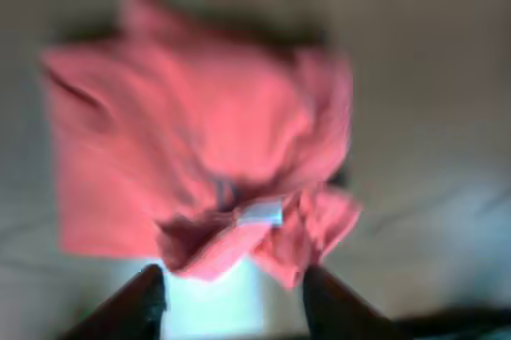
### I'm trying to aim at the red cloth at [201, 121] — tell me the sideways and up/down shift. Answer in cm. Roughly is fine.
left: 2 centimeters / up: 1 centimeter

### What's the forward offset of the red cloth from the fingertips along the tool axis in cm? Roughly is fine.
14 centimeters

